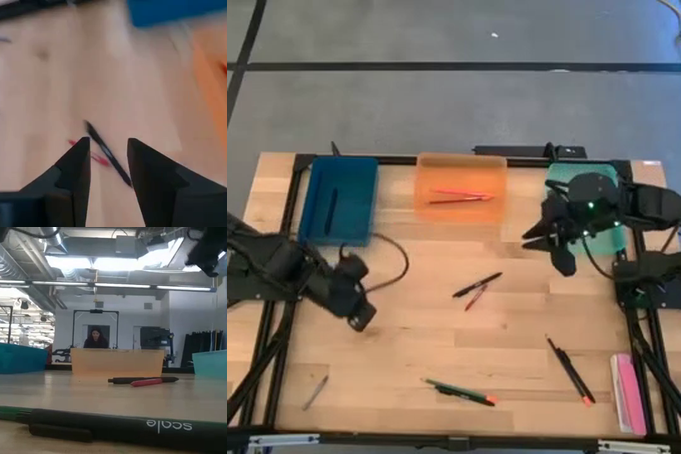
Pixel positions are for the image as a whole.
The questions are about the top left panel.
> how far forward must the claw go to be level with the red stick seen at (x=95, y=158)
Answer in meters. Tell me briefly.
About 0.206m along the axis.
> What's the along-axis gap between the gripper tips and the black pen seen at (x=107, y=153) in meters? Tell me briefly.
0.205m.
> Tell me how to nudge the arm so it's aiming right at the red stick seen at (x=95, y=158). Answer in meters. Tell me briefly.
0.005m to the left and 0.143m down, roughly.
